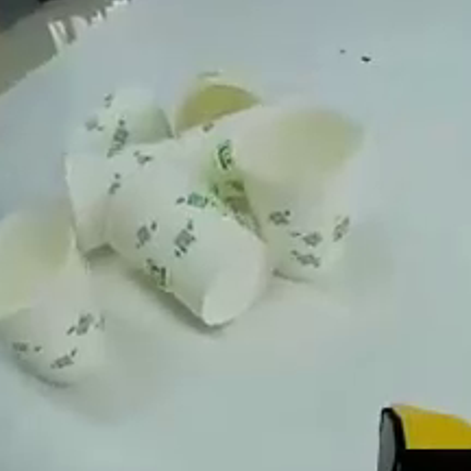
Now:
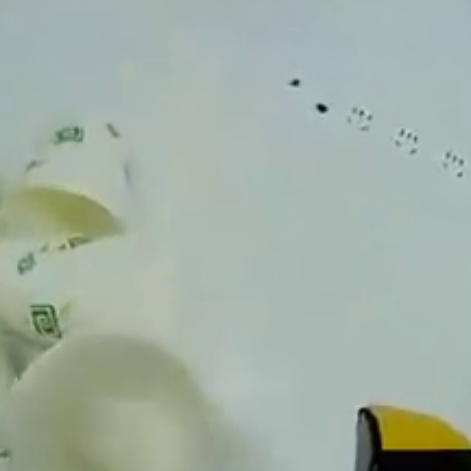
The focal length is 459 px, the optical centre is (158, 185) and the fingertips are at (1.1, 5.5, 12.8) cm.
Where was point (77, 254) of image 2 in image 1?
[240, 115]
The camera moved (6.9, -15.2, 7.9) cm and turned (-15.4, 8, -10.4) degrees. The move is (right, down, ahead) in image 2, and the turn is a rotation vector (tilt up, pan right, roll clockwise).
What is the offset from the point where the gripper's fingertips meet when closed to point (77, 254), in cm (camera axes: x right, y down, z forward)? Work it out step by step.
Same point in image 1: (240, 115)
Lens distortion: small
Without the rotation = (240, 115) rotated by (15.4, -8, 10.4) degrees = (202, -5)
Shift in y = -5 - 254 = -259 px
Pixels from centre = -5 - 185 = -190 px
Depth = (focal length * move down - pixels from centre * move ahead) / shift = (459 * (-15.2) - (-190) * 7.9) / (-259) = (-6976.8 - (-1501)) / (-259) = -5475.8 / (-259) = 21.1 cm
Right of the camera = (x - centre x) * depth / focal length = (77 - 158) * 21.1 / 459 = -3.7 cm
Down from the camera = (y - centre y) * depth / focal length = (254 - 185) * 21.1 / 459 = 3.2 cm
From the fingertips = (right, down, depth) - fingertips = (-3.7, 3.2, 21.1) - (1.1, 5.5, 12.8) = (-4.8, -2.3, 8.3) cm
If I closed now, would that point be between the fingertips? no
